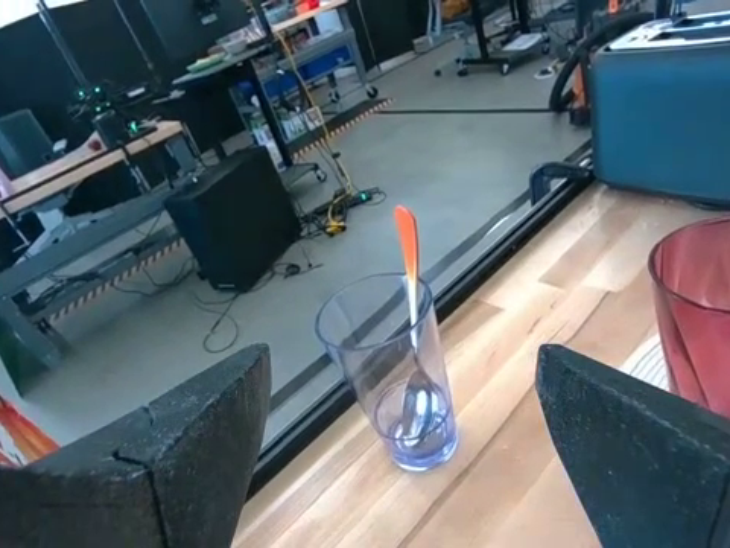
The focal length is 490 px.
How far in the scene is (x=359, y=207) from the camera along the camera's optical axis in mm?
3029

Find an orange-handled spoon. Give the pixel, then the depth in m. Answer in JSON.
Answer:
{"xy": [408, 267], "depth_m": 0.358}

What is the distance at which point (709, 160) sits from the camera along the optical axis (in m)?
0.524

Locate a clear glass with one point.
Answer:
[400,373]

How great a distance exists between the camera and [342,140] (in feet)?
14.297

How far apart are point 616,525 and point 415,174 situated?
10.623ft

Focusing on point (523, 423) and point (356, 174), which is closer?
point (523, 423)

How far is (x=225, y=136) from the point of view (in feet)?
11.916

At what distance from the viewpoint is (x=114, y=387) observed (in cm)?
224.9

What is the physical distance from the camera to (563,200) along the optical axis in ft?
2.155

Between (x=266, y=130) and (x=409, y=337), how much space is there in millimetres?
3612

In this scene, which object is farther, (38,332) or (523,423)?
(38,332)

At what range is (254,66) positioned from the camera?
3.130 metres

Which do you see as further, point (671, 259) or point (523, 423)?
point (523, 423)

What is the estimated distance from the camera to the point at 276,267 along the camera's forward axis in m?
2.703

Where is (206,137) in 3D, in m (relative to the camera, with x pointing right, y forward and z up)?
(-1.117, 3.455, 0.956)

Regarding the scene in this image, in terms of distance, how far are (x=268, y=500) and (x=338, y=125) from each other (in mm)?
4350

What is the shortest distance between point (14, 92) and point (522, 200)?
355.4 centimetres

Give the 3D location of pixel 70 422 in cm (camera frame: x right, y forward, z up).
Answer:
(-130.1, 214.2, -65.6)
